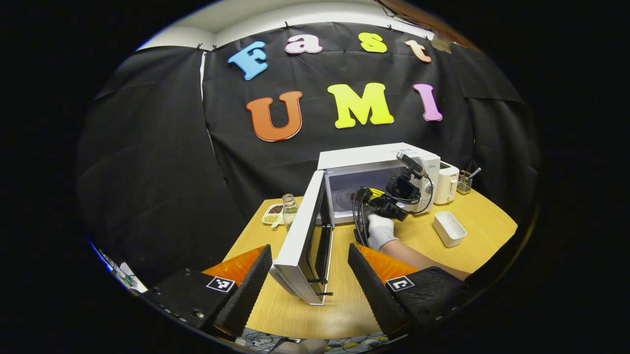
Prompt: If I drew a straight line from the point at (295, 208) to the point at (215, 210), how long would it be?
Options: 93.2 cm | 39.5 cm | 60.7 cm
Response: 60.7 cm

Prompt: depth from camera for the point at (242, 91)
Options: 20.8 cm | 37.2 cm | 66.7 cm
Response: 66.7 cm

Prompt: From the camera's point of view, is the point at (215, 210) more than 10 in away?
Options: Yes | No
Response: Yes

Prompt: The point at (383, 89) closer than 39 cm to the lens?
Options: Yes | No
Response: No

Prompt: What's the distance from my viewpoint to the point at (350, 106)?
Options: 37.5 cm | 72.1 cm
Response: 72.1 cm

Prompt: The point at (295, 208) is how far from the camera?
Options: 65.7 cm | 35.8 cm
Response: 35.8 cm

